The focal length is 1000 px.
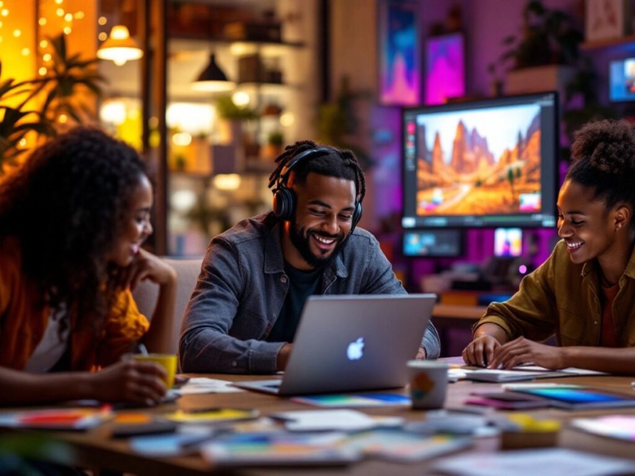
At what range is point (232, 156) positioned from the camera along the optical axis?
267 inches

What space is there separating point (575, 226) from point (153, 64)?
4622 millimetres

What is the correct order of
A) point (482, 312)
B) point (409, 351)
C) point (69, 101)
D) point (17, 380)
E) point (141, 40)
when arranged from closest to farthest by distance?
point (17, 380) < point (409, 351) < point (482, 312) < point (69, 101) < point (141, 40)

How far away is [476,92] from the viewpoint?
6.23 metres

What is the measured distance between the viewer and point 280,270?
2379mm

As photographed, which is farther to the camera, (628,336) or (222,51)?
(222,51)

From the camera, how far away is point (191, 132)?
6973 mm

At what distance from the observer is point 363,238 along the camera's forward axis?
255cm

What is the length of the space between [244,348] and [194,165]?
4.79 m

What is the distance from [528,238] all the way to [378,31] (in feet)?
7.65

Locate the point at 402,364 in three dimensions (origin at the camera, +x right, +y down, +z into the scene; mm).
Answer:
(158, 234, 1859)

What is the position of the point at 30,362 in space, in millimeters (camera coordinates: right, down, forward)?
(-505, 219, 1766)

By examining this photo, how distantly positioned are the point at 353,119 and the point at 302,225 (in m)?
4.25

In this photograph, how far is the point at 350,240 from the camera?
2523mm

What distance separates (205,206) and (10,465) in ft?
19.8

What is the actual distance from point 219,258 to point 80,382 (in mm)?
792

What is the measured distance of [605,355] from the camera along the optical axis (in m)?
2.13

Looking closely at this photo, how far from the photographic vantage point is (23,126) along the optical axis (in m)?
2.99

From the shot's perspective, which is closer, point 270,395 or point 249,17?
point 270,395

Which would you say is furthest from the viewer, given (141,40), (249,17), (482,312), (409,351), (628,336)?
(249,17)

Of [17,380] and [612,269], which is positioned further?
[612,269]

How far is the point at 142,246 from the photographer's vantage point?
19.2 feet

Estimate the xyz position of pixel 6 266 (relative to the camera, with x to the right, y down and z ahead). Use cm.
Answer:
(-53, 5, 171)
